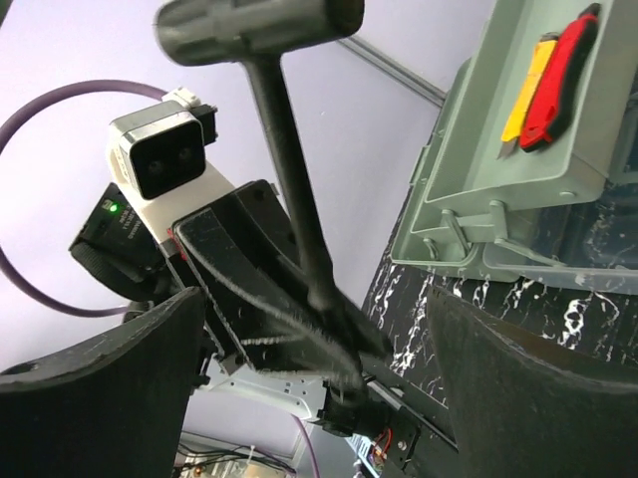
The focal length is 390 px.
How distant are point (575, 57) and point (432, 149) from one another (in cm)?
38.7

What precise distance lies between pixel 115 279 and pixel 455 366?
245 mm

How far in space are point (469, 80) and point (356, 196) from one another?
55.5cm

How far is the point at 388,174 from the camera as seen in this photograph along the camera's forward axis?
40.45 inches

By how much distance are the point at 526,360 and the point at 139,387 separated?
0.086 m

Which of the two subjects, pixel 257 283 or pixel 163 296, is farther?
pixel 163 296

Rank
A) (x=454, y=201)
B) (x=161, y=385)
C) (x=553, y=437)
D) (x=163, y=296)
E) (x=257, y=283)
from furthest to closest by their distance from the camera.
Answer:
1. (x=454, y=201)
2. (x=163, y=296)
3. (x=257, y=283)
4. (x=161, y=385)
5. (x=553, y=437)

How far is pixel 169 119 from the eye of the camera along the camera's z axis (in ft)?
0.662

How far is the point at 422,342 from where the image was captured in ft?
2.316

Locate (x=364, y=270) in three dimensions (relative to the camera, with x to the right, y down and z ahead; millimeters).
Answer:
(108, 70, 1016)

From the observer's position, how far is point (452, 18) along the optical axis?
0.793 metres

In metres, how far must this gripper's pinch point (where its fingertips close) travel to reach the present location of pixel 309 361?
0.069

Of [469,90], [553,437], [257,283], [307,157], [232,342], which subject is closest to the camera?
[553,437]

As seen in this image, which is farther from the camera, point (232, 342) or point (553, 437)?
point (232, 342)

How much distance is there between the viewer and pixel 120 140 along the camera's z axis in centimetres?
19.3

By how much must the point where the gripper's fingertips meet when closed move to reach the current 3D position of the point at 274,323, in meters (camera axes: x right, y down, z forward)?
(-0.024, 0.024, 0.061)

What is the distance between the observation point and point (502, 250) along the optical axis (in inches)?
18.50

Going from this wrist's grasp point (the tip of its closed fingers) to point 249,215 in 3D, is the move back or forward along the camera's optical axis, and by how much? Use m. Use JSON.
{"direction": "forward", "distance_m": 0.071}

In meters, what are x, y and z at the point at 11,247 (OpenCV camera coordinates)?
(-0.620, 0.008, 0.769)

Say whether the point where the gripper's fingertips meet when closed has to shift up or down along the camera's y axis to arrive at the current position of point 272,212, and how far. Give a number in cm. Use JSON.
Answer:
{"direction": "up", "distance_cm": 3.7}

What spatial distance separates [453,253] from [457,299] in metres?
0.461

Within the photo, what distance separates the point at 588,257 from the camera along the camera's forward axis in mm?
482

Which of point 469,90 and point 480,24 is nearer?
point 469,90

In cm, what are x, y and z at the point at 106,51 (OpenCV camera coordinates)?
(-45.2, -40.1, 80.5)

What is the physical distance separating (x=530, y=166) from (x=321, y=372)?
0.946 feet

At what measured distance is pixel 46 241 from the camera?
0.787 m

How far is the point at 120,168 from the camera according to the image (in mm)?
214
